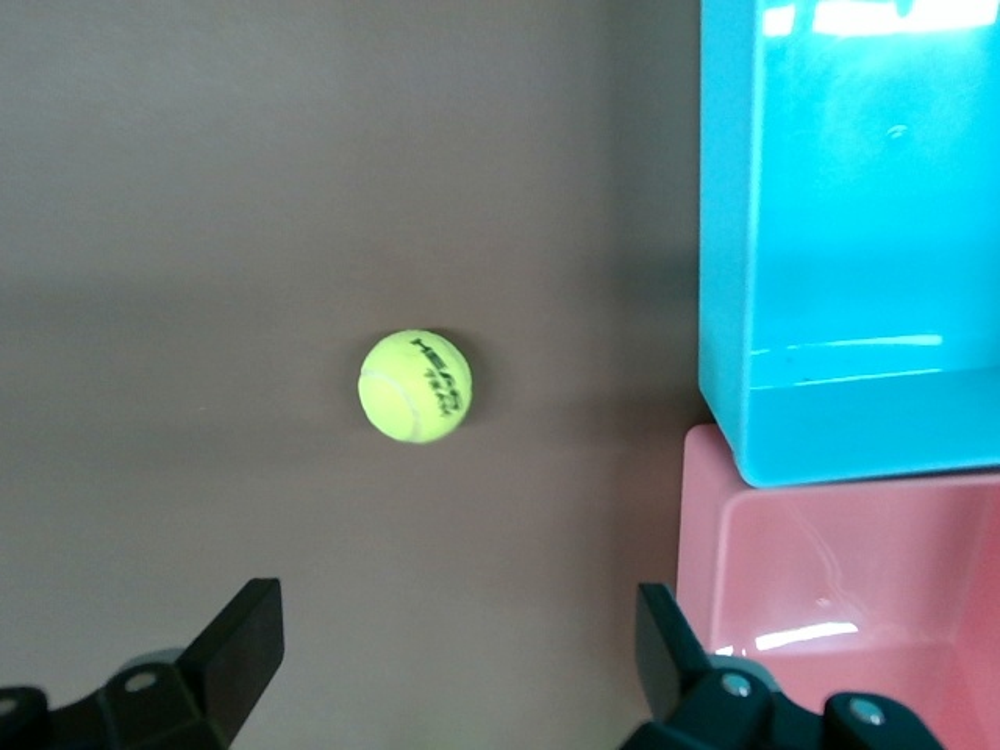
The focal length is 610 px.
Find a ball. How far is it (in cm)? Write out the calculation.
Position in the image: (416, 386)
Edges: (358, 386), (472, 386)
Size in pixels = 472 - 358 = 114 px
Real size ≈ 6.5 cm
Distance from the camera = focal length * real size / size in pixels = 610 * 6.5 / 114 = 34.8 cm
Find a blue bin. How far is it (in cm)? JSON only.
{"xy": [844, 422], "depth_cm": 35.2}
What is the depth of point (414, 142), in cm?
34.6
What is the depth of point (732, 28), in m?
0.28
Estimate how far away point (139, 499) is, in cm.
42.3
